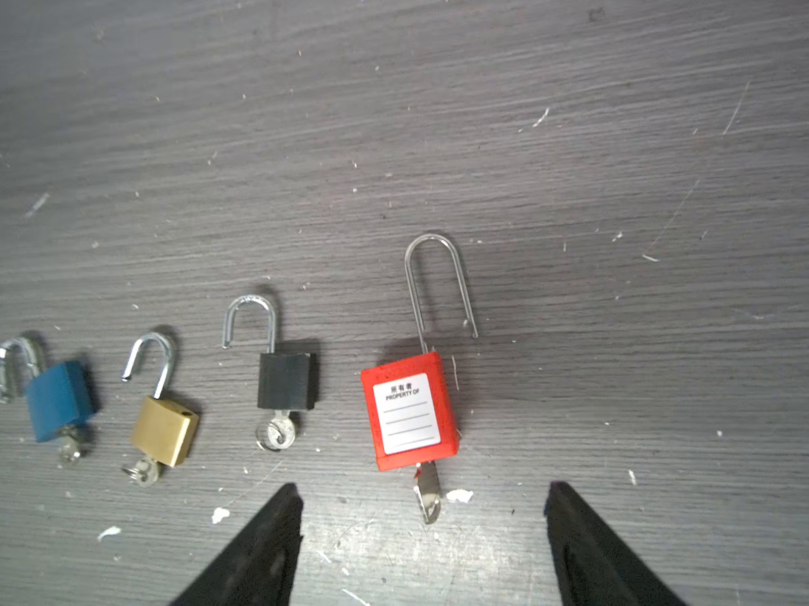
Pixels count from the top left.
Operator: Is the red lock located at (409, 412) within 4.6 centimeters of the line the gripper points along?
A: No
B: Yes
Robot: B
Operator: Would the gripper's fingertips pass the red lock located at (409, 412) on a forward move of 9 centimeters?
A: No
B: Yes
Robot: B
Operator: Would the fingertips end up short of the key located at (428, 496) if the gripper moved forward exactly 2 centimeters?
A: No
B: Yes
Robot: B
